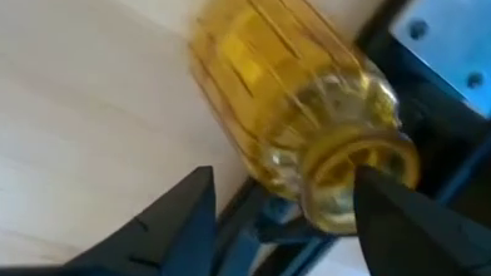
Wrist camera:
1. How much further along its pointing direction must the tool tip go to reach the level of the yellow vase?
0.8 in
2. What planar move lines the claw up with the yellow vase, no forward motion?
right: 0.2 in / up: 0.7 in
